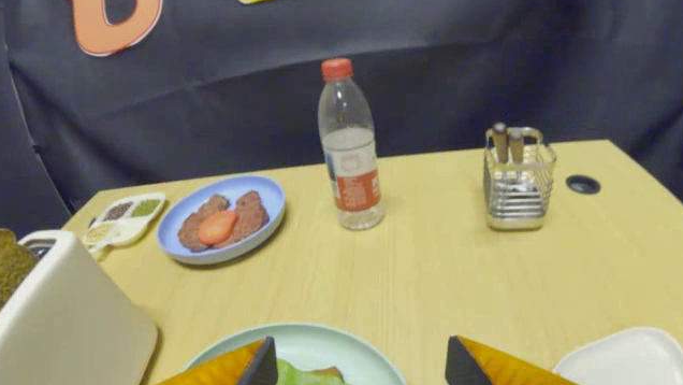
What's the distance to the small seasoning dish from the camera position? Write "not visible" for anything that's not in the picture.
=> approx. 56.3 centimetres
